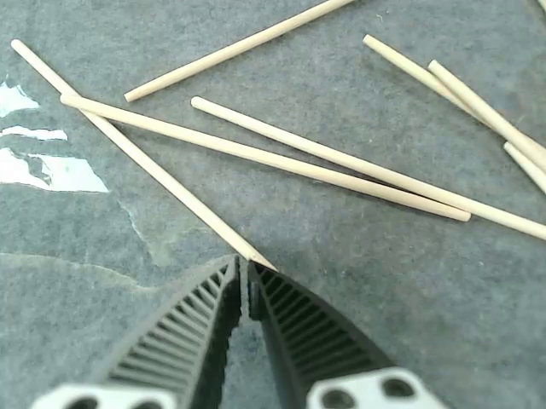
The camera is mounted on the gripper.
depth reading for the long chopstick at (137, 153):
17.8cm
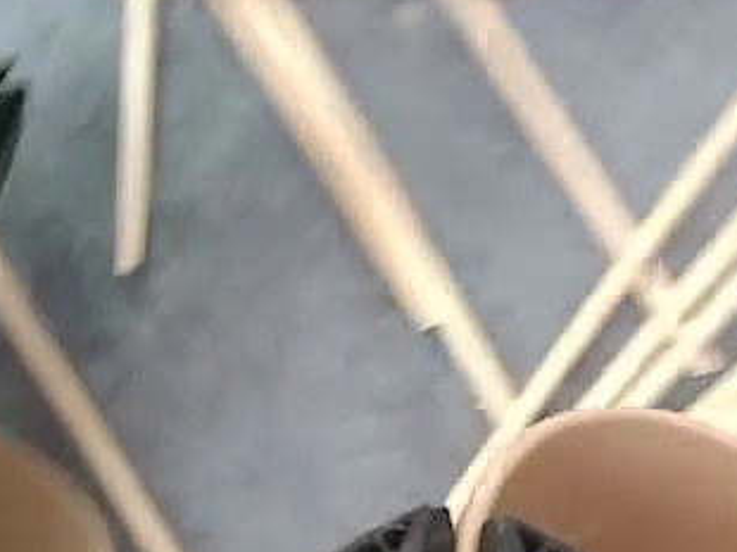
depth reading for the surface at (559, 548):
12.0cm
